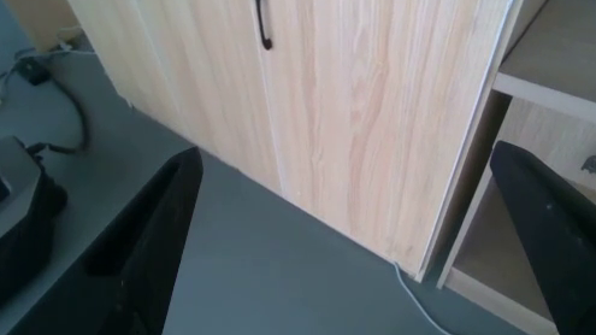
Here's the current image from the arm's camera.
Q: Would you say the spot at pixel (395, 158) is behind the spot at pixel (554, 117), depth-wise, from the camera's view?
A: yes
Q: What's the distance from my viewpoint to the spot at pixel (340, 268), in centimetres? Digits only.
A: 103.6
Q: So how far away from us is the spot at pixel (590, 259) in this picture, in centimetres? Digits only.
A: 8.3
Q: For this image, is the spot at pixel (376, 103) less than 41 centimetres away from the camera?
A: no
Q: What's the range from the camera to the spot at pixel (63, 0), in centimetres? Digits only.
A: 150.1
